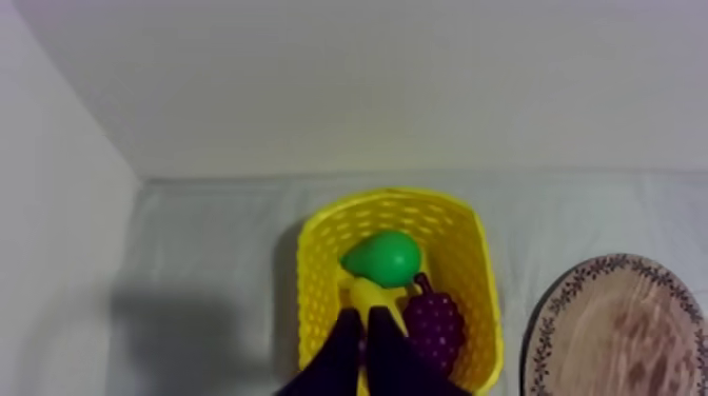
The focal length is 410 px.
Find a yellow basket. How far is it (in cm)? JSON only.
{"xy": [316, 276], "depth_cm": 41.8}
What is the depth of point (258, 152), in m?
0.508
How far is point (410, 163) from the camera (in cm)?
52.5
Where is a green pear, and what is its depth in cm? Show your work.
Pixel: (382, 258)
Endpoints: (356, 244), (420, 271)
Span in pixels = sqrt((420 - 356)**2 + (271 - 244)**2) = 69 px
Real span ~ 7.5 cm
Depth = focal length * real span / span in pixels = 410 * 7.5 / 69 = 44.6 cm
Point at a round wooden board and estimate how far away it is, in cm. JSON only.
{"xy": [622, 330], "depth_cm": 42.1}
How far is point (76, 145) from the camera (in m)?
0.418
